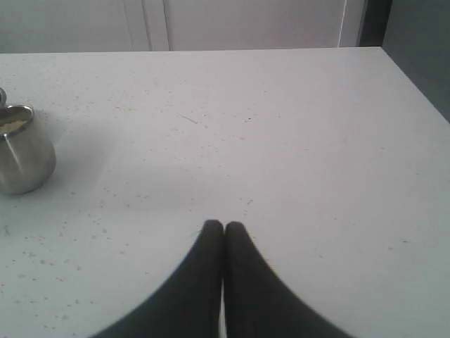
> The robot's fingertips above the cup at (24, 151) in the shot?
no
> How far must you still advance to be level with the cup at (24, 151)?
approx. 22.1 cm
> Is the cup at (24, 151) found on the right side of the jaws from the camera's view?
no
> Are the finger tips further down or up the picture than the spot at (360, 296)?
up
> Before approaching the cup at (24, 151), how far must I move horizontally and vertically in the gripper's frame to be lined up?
left 19.1 cm, down 4.5 cm
